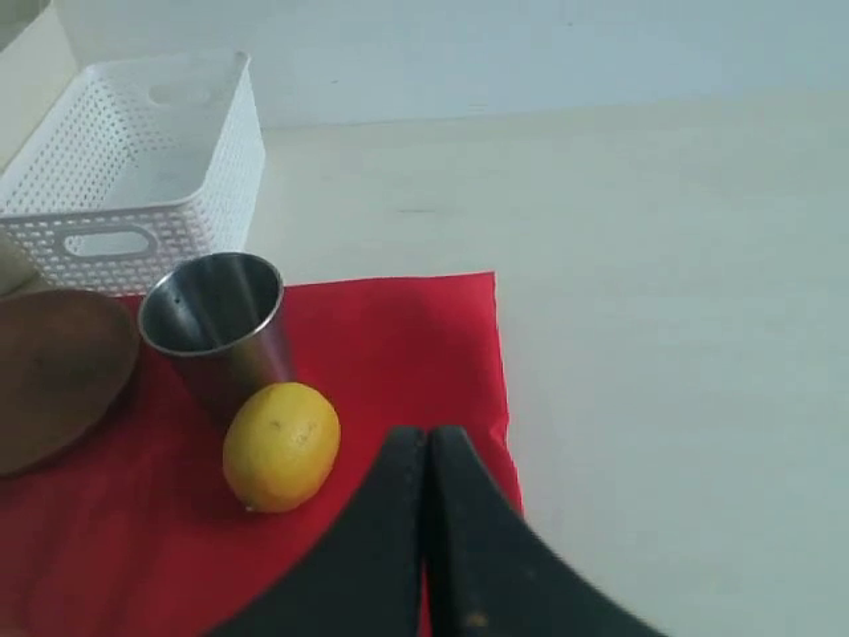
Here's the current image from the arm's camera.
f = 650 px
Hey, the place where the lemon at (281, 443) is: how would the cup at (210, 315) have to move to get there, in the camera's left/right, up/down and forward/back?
right by 6.1 cm / down by 6.0 cm / back by 8.2 cm

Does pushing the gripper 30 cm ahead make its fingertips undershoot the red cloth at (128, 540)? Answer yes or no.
no

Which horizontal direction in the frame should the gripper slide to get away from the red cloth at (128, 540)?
right

